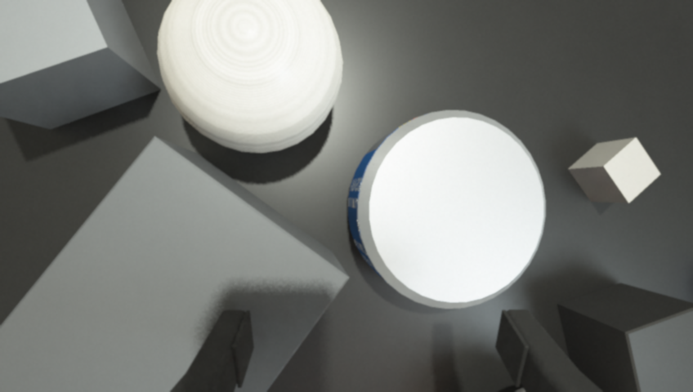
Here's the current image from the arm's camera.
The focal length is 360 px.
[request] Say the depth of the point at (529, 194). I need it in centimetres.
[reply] 15.6
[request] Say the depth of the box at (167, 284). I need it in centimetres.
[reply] 11.5
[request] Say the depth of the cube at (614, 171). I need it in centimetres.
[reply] 17.7
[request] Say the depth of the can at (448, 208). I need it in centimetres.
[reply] 15.1
